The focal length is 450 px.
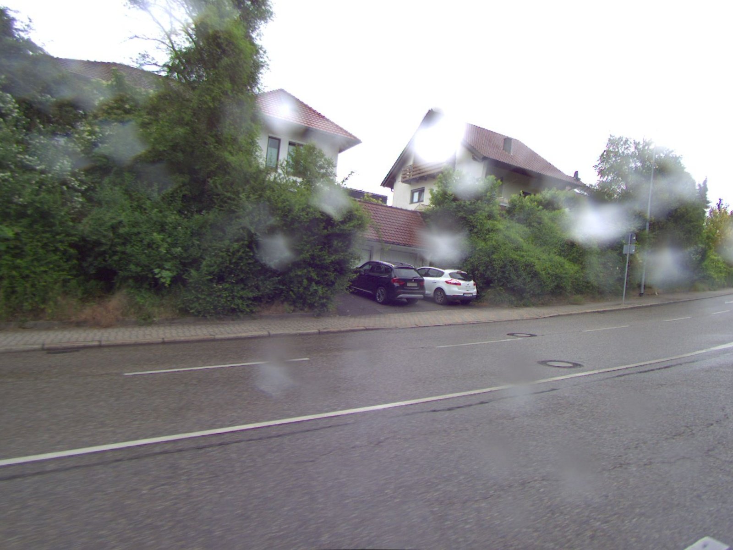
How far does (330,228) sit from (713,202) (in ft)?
251

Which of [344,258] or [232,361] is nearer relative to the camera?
[232,361]

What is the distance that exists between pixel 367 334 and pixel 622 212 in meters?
26.3

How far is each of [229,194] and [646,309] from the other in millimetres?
18010

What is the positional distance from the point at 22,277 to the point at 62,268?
87cm

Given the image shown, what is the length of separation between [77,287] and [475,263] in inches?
593

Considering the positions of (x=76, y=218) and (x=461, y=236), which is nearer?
(x=76, y=218)

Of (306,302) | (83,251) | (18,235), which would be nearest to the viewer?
(18,235)

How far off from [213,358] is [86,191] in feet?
19.2

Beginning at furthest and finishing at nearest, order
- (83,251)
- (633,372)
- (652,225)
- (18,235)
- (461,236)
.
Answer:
(652,225) → (461,236) → (83,251) → (18,235) → (633,372)

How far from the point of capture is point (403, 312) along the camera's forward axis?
620 inches

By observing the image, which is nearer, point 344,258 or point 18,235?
point 18,235

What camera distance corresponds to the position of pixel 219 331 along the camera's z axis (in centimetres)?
1084

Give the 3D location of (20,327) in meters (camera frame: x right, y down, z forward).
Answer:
(-7.82, 1.13, 10.25)

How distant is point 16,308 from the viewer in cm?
1044

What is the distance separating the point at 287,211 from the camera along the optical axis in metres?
12.8

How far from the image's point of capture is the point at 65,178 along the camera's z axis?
12051 millimetres

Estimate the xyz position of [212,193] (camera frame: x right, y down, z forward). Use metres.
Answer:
(-4.64, -2.36, 13.65)

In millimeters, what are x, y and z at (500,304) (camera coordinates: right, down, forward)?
(5676, 1203, 18978)

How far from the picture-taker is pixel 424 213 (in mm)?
23747

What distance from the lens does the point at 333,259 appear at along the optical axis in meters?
14.1

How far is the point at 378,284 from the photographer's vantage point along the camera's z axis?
1747 centimetres

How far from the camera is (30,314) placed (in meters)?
10.5
